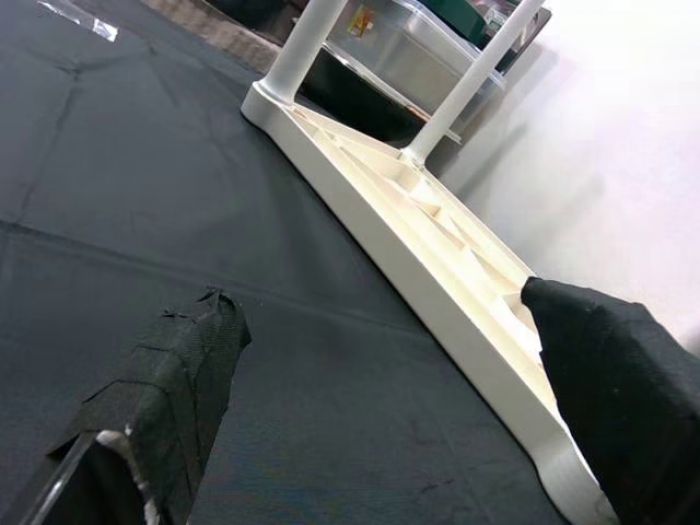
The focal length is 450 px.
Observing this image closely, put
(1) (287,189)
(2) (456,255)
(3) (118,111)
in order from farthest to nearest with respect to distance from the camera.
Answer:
(2) (456,255) > (1) (287,189) > (3) (118,111)

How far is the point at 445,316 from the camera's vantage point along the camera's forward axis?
387mm

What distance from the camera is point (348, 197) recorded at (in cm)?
46.0

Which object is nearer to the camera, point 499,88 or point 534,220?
point 534,220

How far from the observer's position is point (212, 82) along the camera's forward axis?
0.56 meters

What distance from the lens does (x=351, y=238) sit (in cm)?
45.5

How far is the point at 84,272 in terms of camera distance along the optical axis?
0.21 meters

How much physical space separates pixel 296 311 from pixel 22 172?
0.17m

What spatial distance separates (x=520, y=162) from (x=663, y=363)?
880 mm

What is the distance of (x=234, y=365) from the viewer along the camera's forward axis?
93 millimetres

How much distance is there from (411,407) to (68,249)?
0.22 metres

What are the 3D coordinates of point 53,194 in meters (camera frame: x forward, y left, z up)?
(0.234, 0.159, 0.039)

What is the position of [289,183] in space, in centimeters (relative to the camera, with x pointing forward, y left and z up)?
(46.6, 6.5, 8.7)

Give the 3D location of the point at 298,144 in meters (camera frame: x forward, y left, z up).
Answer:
(0.507, 0.060, 0.139)

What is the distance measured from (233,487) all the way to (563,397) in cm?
13.9

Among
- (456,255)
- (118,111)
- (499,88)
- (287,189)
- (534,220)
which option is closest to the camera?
(118,111)

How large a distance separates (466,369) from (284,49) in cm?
40.8

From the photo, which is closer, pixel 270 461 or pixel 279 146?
pixel 270 461

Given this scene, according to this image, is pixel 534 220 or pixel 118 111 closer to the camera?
pixel 118 111

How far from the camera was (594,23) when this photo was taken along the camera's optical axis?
83.0cm

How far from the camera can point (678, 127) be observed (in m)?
0.68

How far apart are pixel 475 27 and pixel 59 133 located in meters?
0.82

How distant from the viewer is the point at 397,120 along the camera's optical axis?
878 mm
